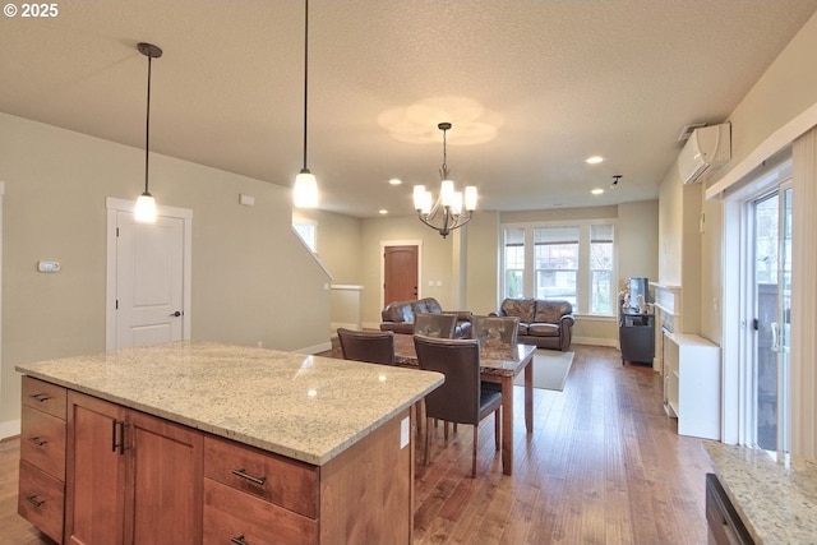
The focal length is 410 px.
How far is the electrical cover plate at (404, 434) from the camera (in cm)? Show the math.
Edges: (404, 418), (404, 447)
Real size ≈ 11.3 cm
Apparent size = 447 - 418 = 29 px
Depth = focal length · real size / apparent size = 410 · 11.3 / 29 = 159.8 cm
